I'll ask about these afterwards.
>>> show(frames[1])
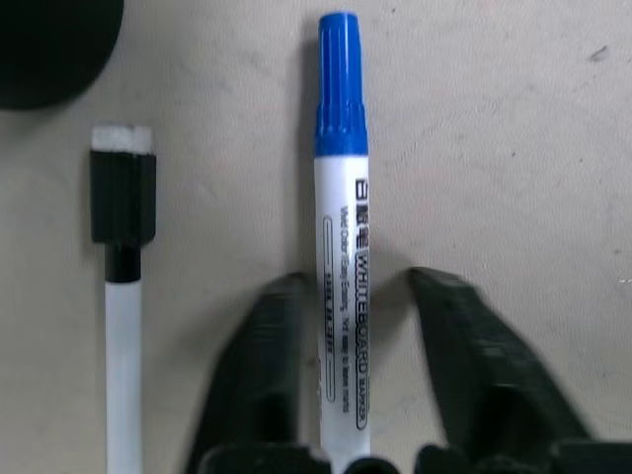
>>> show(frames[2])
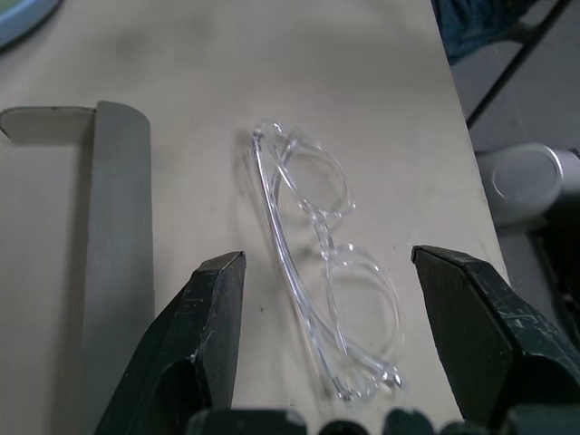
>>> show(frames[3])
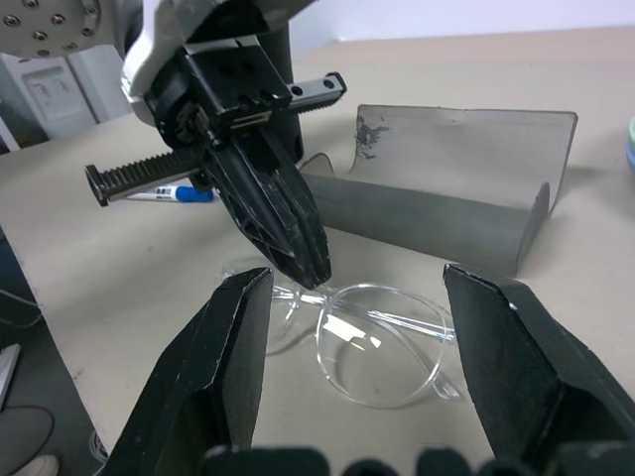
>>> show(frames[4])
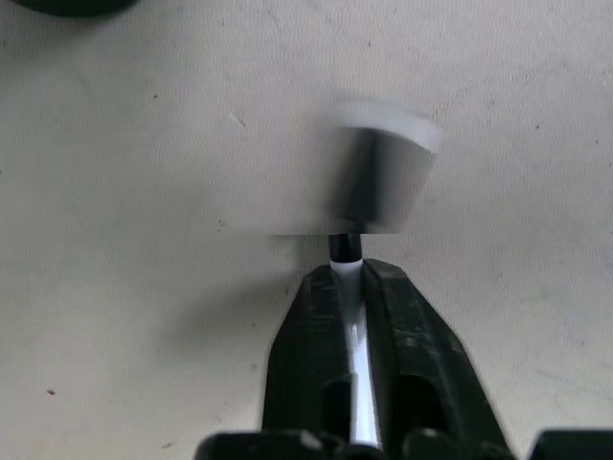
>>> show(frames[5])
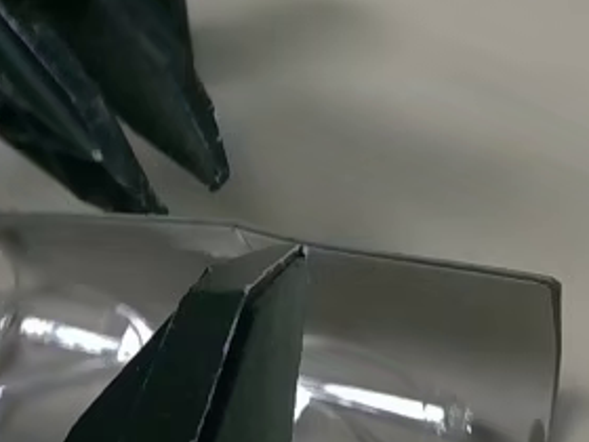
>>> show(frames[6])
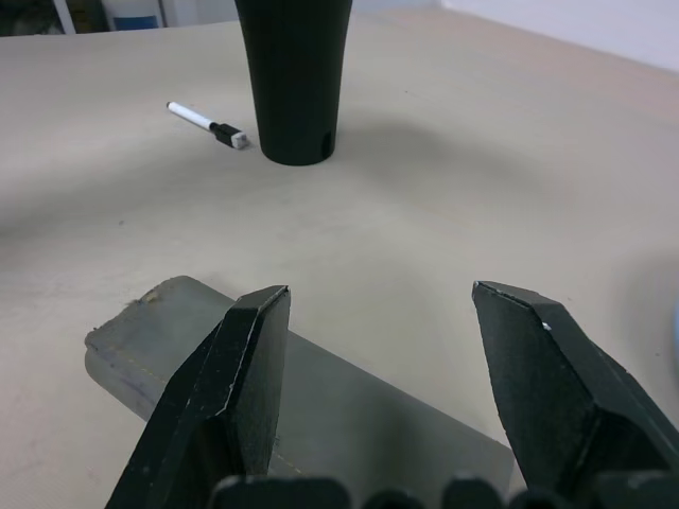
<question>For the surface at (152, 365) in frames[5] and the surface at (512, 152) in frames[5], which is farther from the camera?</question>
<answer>It would be the surface at (512, 152) in frames[5].</answer>
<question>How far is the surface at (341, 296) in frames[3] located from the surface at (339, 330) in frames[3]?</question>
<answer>Somewhere around 2.2 cm.</answer>
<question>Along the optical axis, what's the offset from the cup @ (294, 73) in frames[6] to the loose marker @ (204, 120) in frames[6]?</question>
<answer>My estimate is 8.8 cm.</answer>
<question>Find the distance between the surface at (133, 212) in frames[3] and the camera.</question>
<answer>That's 31.8 cm.</answer>
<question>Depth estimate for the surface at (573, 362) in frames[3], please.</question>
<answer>Depth: 6.2 cm.</answer>
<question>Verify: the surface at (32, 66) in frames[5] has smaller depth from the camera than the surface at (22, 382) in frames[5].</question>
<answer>Yes</answer>
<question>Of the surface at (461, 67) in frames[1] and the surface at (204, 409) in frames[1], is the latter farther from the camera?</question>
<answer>No</answer>
